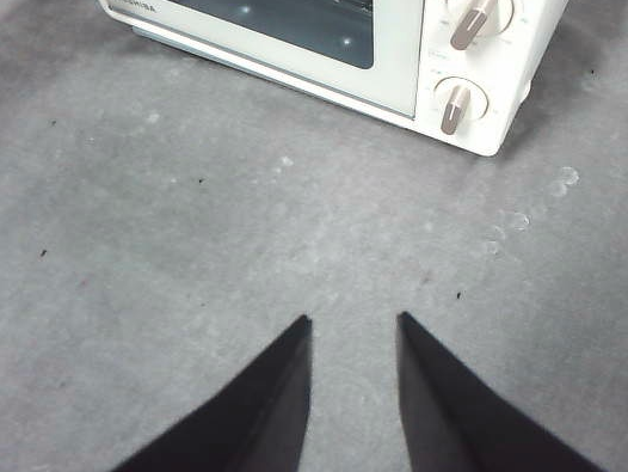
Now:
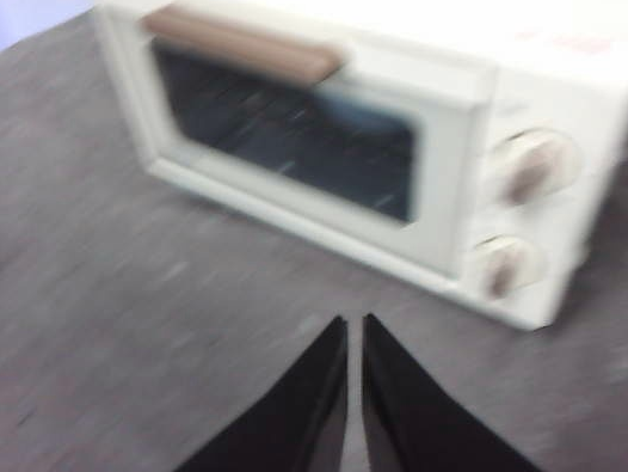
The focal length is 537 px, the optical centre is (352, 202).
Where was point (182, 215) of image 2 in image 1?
[149, 63]
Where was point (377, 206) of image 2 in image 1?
[338, 50]
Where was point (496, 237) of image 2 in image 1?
[445, 78]
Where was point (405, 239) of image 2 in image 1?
[367, 80]
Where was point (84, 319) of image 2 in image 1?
[74, 169]
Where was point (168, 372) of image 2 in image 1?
[161, 211]
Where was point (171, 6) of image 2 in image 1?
out of view
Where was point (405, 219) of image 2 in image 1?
[366, 61]
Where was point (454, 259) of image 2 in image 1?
[411, 98]
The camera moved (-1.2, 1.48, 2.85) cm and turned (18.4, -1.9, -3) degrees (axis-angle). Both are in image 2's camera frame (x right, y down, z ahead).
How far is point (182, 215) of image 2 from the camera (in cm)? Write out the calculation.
Match in image 1: (149, 63)
Lens distortion: small
With the camera's turn undone = (149, 63) rotated by (-18.4, 1.9, 3) degrees = (178, 230)
Disparity in y = 230 - 215 = 15 px
Pixels from centre = 230 - 202 = 28 px
Depth = (focal length * move down - pixels from centre * move ahead) / disparity = (537 * 1.48 - 28 * 2.85) / 15 = (794.76 - 79.8) / 15 = 714.96 / 15 = 47.7 cm
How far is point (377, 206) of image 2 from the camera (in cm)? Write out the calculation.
Match in image 1: (338, 50)
Lens distortion: small
With the camera's turn undone = (338, 50) rotated by (-18.4, 1.9, 3) degrees = (359, 226)
Disparity in y = 226 - 206 = 20 px
Pixels from centre = 226 - 202 = 24 px
Depth = (focal length * move down - pixels from centre * move ahead) / disparity = (537 * 1.48 - 24 * 2.85) / 20 = (794.76 - 68.4) / 20 = 726.36 / 20 = 36.3 cm
